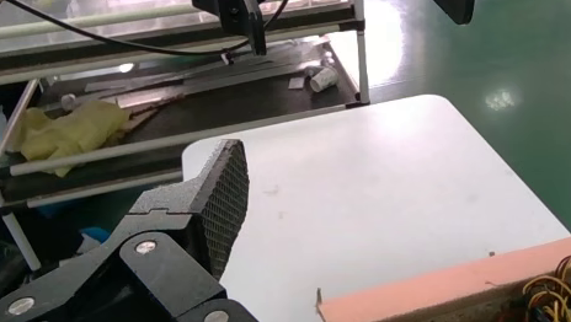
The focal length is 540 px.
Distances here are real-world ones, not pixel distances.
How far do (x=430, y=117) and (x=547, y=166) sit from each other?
43.72 inches

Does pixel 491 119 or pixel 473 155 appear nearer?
pixel 473 155

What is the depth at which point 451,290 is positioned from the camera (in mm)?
430

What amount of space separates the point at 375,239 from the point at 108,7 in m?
1.034

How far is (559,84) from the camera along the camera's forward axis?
2384mm

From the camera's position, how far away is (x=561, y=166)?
6.320ft

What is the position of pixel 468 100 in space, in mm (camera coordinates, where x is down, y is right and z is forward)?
(-277, 838, 2359)

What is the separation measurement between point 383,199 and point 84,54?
2.703ft

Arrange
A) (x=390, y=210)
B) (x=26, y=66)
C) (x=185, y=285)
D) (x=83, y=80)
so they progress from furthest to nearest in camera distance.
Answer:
(x=83, y=80)
(x=26, y=66)
(x=390, y=210)
(x=185, y=285)

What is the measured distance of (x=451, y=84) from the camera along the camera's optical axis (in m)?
2.492

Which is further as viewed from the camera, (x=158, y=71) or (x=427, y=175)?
(x=158, y=71)

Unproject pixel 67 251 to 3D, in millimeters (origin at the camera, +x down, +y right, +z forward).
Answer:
(258, -617, 1698)

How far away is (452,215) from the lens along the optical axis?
839 millimetres

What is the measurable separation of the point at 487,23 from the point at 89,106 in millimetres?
2303

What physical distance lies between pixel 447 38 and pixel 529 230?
2.303 m

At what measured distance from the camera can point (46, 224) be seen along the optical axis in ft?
5.365

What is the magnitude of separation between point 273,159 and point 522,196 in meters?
0.460

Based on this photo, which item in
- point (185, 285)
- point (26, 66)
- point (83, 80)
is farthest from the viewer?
point (83, 80)

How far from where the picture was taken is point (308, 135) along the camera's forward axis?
109.4 cm

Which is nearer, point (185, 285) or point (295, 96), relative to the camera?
point (185, 285)

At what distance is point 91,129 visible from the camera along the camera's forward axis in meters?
1.515

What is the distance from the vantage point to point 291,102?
5.455ft

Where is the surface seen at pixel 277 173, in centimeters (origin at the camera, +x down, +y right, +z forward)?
(2.3, -1.1, 100.1)
